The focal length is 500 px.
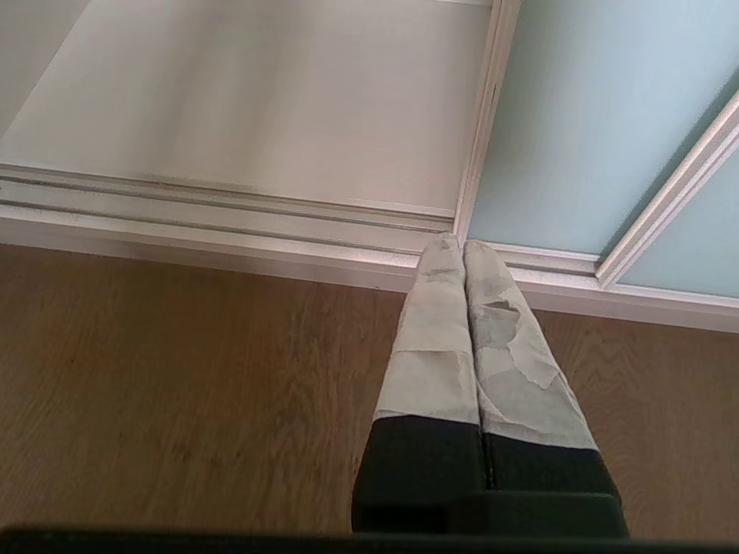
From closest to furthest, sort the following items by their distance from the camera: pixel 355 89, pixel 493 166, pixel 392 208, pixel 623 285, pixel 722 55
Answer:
pixel 722 55 → pixel 493 166 → pixel 623 285 → pixel 392 208 → pixel 355 89

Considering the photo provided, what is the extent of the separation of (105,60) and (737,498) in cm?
118.6

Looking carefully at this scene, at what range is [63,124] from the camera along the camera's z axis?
2.730 feet

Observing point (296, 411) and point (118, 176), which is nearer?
point (296, 411)

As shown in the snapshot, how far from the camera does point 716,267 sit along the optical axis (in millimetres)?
576

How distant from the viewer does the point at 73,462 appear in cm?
68.1

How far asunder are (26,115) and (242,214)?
0.409 metres

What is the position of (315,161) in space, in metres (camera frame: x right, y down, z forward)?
(-0.082, -0.179, 0.783)

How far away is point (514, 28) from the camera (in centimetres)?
39.1

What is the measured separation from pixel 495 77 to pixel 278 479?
546mm

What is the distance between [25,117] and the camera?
840 mm

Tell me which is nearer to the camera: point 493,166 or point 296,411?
point 493,166

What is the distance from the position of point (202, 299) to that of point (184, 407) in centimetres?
16.0

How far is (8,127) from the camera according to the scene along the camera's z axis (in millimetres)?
829

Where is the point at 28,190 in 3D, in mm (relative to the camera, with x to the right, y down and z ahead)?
(-507, -129, 784)

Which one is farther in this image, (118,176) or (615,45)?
(118,176)

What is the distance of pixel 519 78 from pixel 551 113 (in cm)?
5.4

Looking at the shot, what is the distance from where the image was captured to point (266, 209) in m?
0.754

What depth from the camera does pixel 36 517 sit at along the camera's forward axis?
60.5cm

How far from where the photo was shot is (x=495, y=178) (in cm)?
56.0

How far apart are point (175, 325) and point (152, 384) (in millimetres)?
89

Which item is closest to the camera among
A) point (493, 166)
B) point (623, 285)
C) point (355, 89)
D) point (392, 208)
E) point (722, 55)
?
point (722, 55)

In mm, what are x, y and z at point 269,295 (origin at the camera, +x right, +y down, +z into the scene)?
(-149, 29, 770)
